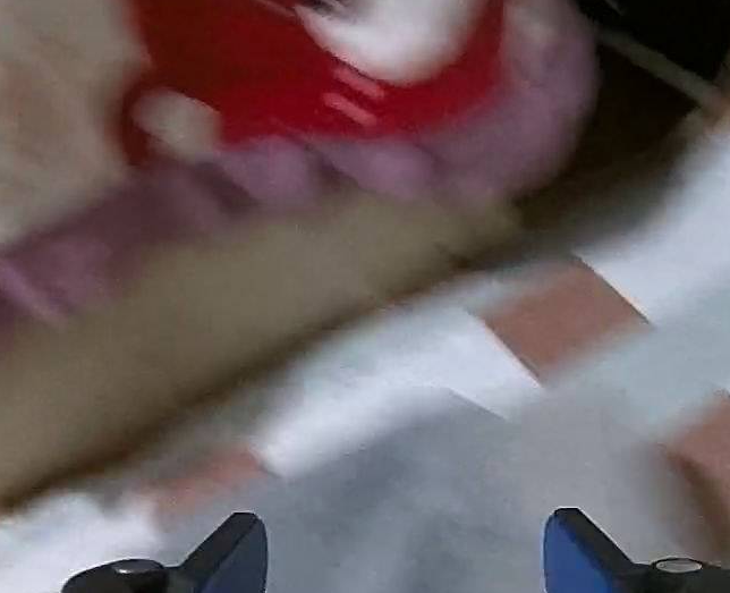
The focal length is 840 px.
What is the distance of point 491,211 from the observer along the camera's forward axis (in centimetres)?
46.2

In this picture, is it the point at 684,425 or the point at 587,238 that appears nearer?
the point at 684,425

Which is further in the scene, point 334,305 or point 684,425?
point 334,305

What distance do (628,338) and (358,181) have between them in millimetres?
154

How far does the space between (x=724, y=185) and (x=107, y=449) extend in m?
0.39

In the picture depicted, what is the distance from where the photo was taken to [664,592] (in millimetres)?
94

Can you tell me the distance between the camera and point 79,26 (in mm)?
317

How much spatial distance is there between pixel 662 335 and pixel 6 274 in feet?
1.00

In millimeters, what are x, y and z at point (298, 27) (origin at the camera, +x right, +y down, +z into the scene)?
(-30, -118, 353)

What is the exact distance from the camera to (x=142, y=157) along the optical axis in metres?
0.35

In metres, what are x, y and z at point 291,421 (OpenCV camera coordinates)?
(-0.038, 0.063, 0.424)

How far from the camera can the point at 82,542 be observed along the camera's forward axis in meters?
0.40

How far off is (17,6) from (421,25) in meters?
0.17

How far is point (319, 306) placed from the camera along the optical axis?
0.45 metres

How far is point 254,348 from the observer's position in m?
0.44

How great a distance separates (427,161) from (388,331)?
0.10m

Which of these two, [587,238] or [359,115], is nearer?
[359,115]

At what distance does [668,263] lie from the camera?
43.2 centimetres

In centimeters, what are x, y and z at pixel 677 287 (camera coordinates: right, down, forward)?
(16.3, -0.6, 41.7)

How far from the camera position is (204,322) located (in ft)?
1.39

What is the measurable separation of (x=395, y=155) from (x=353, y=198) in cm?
3.9
